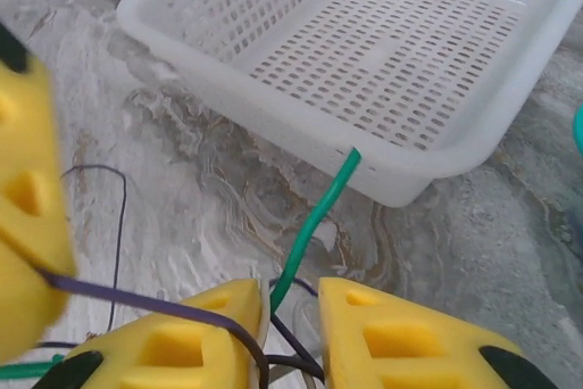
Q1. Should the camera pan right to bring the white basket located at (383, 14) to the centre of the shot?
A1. yes

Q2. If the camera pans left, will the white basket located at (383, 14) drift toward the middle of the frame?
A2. no

